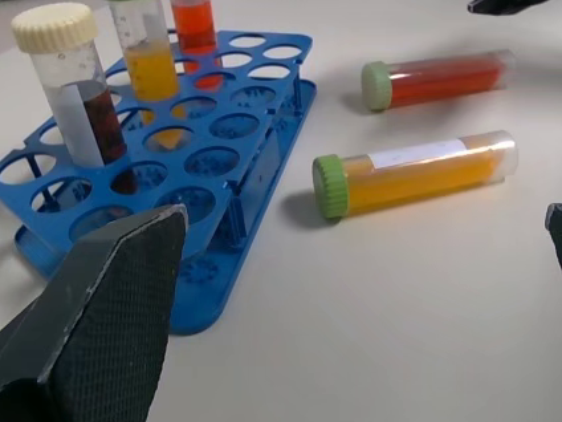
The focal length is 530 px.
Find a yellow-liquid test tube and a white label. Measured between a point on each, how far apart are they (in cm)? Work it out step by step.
Yellow-liquid test tube: at (369, 182), depth ≈ 27.4 cm
White label: at (452, 147), depth ≈ 28.9 cm
Offset in the image plane ≈ 5.1 cm
Depth offset = 28.9 - 27.4 = 1.5 cm
Straight-line distance = sqrt(offset in the image plane^2 + depth offset^2) = sqrt(5.1^2 + 1.5^2) = 5.3 cm
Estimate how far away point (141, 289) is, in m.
0.08
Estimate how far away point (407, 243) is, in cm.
27.1
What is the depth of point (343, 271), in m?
0.26
